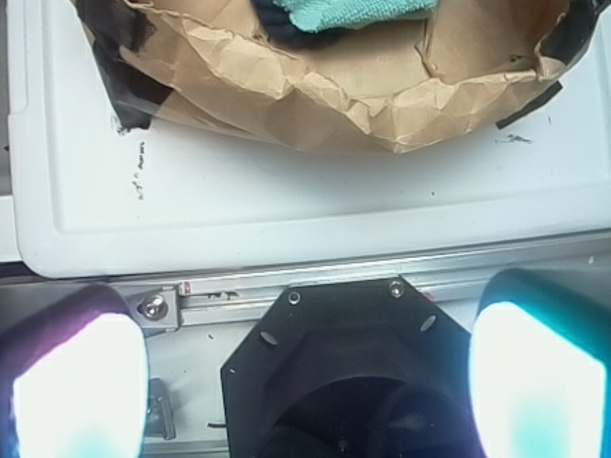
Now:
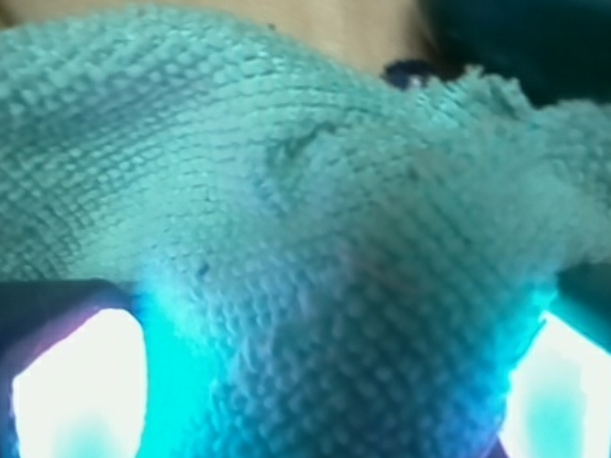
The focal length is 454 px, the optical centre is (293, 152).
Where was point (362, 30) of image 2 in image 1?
out of view
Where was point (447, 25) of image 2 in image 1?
out of view
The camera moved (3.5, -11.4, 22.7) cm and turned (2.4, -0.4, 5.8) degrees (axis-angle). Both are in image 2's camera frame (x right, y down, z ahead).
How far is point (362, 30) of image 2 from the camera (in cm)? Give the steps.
Match in image 1: out of view, so can't triangulate
Depth ~ 7.3 cm
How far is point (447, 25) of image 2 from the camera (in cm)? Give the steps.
Match in image 1: out of view, so can't triangulate
Depth ~ 6.1 cm
